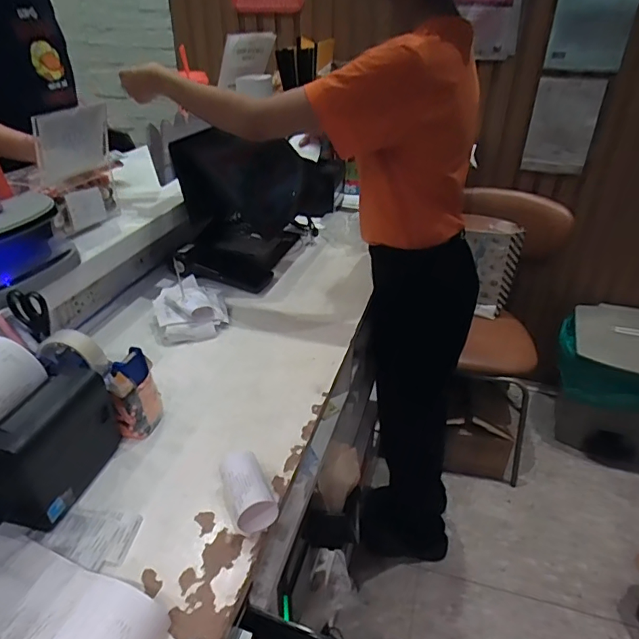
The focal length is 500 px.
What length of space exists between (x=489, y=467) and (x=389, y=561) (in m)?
0.509

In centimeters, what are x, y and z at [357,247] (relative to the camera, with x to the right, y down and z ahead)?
(8.7, -16.7, 115.1)

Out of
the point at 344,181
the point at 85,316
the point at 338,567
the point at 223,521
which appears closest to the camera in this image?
the point at 223,521

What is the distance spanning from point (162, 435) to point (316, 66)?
1090mm

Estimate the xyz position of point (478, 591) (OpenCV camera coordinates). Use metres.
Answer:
(0.433, 0.741, 1.357)

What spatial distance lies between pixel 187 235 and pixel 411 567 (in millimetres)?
1084

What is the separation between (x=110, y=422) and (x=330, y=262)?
621 millimetres

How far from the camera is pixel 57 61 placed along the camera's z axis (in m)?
1.133

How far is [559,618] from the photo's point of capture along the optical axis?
1.310 m

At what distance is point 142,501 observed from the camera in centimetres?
56.0

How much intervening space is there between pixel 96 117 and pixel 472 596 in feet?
4.685

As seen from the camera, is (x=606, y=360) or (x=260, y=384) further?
(x=606, y=360)

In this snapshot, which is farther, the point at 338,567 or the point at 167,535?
the point at 338,567

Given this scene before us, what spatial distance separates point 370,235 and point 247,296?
0.871ft

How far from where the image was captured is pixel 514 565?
143.9 cm

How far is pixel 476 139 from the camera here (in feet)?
5.295

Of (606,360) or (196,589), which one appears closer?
(196,589)

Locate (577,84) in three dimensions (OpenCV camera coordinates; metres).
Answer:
(0.771, -0.702, 1.490)

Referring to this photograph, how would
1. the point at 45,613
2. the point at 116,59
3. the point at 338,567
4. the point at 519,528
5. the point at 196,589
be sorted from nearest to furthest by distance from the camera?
the point at 45,613 < the point at 196,589 < the point at 338,567 < the point at 519,528 < the point at 116,59

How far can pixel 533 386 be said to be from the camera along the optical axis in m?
2.085

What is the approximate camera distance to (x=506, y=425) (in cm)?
165.3

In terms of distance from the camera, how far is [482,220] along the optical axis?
166.4cm

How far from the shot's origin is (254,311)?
3.021 feet
